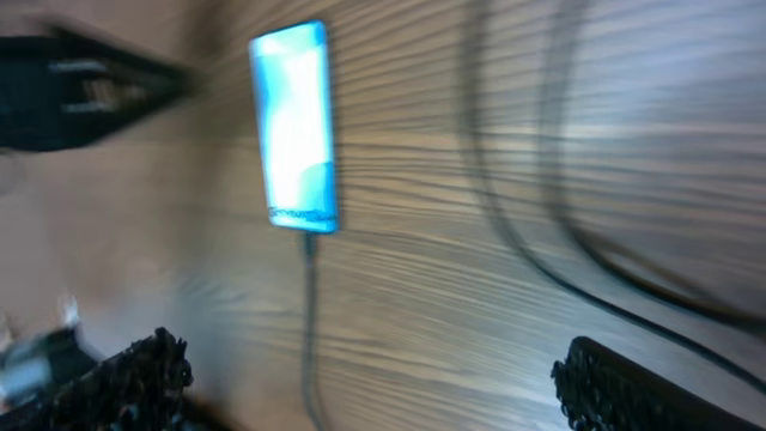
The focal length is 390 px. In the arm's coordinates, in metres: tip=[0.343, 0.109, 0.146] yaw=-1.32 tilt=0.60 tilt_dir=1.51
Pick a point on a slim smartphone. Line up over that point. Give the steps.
Slim smartphone: pixel (289, 52)
Where the gripper would land: (531, 217)
Offset right in the picture ≈ -0.183 m
Offset up in the picture ≈ 0.101 m
Picture right, in the arm's axes = (cos(yaw), sin(yaw)) = (cos(-1.32), sin(-1.32)) = (0.248, -0.969)
Picture up, in the arm's axes = (-sin(yaw), cos(yaw)) = (0.969, 0.248)
Move = offset right × picture right + offset up × picture up = -0.183 × (0.248, -0.969) + 0.101 × (0.969, 0.248) = (0.052, 0.202) m
Goal = tip + move = (0.343, 0.109) + (0.052, 0.202) = (0.395, 0.311) m
Distance to move = √(0.052² + 0.202²) = 0.209 m
Lined up before moving (within 0.02 m)? 0.209 ≥ 0.02, so no
